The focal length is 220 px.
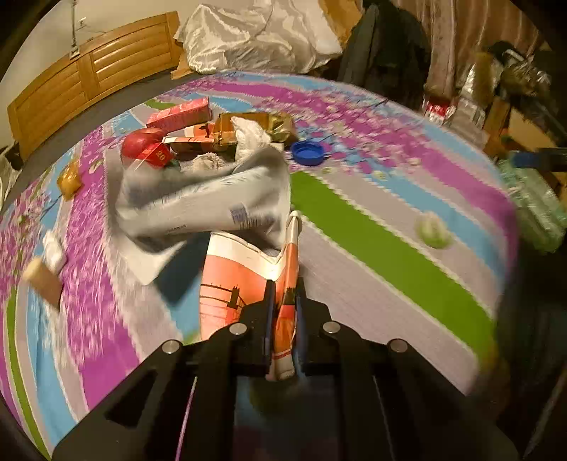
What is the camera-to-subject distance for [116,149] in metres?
0.328

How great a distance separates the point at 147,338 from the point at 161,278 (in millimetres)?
49

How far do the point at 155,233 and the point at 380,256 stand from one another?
16.4 centimetres

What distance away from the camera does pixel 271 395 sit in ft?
0.323

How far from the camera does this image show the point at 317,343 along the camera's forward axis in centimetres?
7.2

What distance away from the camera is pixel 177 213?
12.2cm

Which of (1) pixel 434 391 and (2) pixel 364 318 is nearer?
(1) pixel 434 391

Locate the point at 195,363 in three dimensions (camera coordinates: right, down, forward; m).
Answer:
(-0.031, 0.045, 0.061)

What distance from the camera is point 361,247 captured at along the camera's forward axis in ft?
0.541

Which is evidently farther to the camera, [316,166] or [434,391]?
[316,166]

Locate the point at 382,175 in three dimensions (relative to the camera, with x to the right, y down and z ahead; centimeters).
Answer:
(11.0, -6.7, 22.3)

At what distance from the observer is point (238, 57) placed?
83.7cm

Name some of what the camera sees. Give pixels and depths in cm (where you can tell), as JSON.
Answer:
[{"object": "pale green ball", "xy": [432, 231], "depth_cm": 17.1}, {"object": "orange packet", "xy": [69, 177]}, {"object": "cardboard tube", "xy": [43, 280]}, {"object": "blue lid", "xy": [307, 153], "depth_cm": 24.4}, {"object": "red box", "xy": [181, 114], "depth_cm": 33.1}, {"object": "gold box", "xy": [226, 126]}]

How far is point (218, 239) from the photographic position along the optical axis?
0.119 meters

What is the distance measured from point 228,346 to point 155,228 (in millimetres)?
97

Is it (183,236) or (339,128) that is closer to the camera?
(183,236)

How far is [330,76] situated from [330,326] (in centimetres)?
156.5

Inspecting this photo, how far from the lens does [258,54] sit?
2.848 ft
